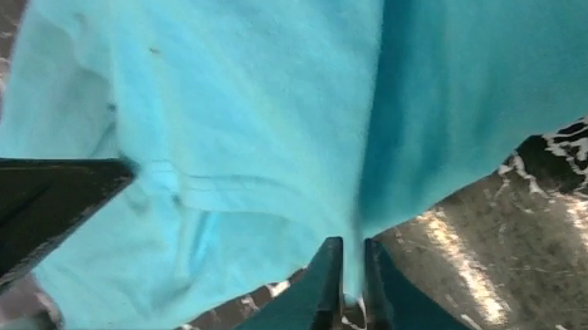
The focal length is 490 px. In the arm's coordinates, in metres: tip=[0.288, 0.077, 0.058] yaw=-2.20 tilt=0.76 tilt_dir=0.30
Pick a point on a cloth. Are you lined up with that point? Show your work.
Cloth: at (309, 57)
Where the gripper would land, going straight down: (416, 205)
Error right in the image: about -0.029 m
Error up in the image: about 0.052 m
Image right, in the arm's axes = (cos(yaw), sin(yaw)) = (cos(-2.20), sin(-2.20)) = (-0.589, -0.808)
Image up, in the arm's axes = (-sin(yaw), cos(yaw)) = (0.808, -0.589)
Move = error right * image right + error up * image up = -0.029 * (-0.589, -0.808) + 0.052 * (0.808, -0.589) = (0.059, -0.007) m
Goal = tip + move = (0.288, 0.077) + (0.059, -0.007) = (0.347, 0.070) m
Distance to move = sqrt(0.059^2 + (-0.007)^2) = 0.059 m
Lined up (within 0.02 m)? 0.059 >= 0.02, so no
